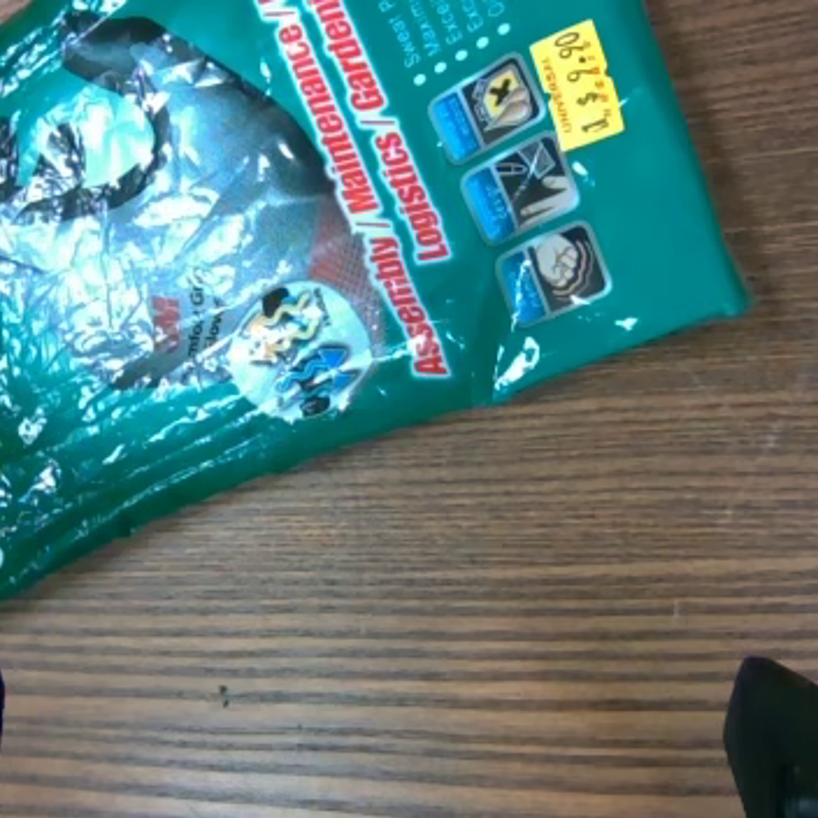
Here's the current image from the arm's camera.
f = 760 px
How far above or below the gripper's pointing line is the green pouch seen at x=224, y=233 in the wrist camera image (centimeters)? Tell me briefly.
Around 3.9 cm up, I think.
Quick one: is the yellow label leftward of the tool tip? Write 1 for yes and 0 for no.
0
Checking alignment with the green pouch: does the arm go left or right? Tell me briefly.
Confirmed: left.
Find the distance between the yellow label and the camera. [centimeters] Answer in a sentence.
It's 13.8 cm away.
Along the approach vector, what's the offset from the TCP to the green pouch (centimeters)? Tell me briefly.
9.5 cm forward.
